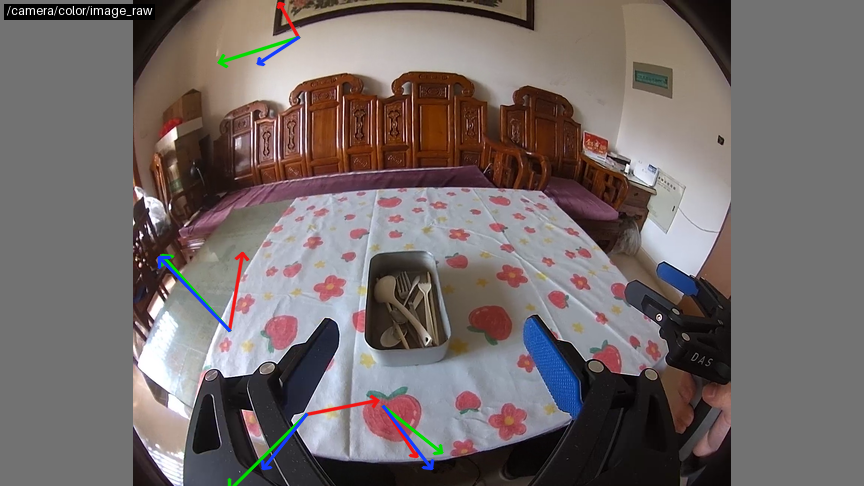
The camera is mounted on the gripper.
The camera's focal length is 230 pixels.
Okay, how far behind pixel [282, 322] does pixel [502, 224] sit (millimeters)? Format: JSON {"value_mm": 293}
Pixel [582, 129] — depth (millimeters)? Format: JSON {"value_mm": 1367}
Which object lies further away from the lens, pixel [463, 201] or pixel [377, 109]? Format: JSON {"value": "pixel [377, 109]"}
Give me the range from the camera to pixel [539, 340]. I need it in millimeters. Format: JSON {"value_mm": 95}
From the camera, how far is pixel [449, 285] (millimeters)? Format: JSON {"value_mm": 454}
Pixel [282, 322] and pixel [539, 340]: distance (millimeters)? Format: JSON {"value_mm": 429}
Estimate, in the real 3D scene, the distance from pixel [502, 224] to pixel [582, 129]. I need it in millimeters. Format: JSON {"value_mm": 1560}
